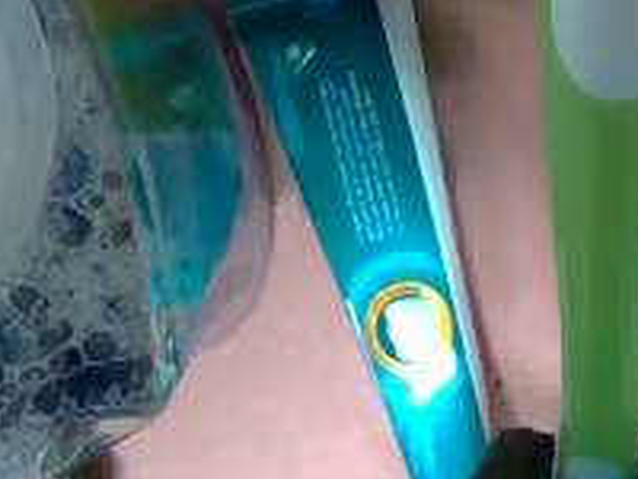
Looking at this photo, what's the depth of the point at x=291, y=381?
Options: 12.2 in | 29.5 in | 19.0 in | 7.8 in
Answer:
7.8 in
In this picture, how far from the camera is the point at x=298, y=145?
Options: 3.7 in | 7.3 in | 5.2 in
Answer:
7.3 in
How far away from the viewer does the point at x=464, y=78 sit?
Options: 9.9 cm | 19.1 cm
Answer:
19.1 cm
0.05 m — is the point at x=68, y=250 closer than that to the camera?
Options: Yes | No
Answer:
No
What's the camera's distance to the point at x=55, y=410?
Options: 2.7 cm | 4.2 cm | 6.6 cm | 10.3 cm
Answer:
10.3 cm
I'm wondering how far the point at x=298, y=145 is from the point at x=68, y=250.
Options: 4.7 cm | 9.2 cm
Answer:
9.2 cm
